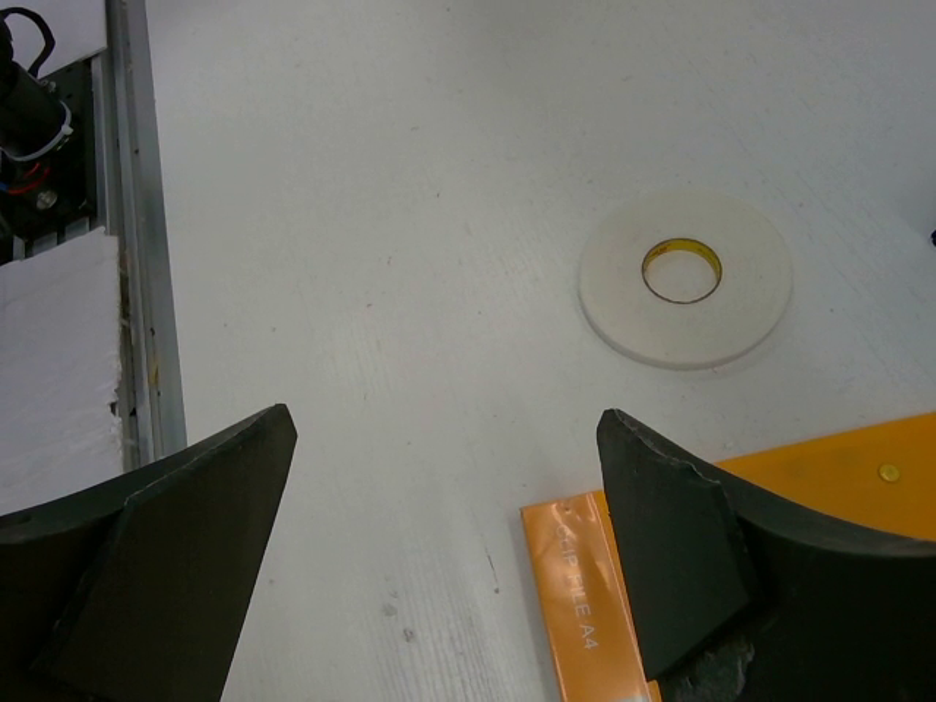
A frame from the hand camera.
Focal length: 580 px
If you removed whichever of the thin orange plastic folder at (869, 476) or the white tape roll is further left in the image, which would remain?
The thin orange plastic folder.

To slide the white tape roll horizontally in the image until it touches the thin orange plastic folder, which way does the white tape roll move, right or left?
Right.

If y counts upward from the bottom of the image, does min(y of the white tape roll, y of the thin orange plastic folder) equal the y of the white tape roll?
No.

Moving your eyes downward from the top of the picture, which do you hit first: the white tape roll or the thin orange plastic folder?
The white tape roll.

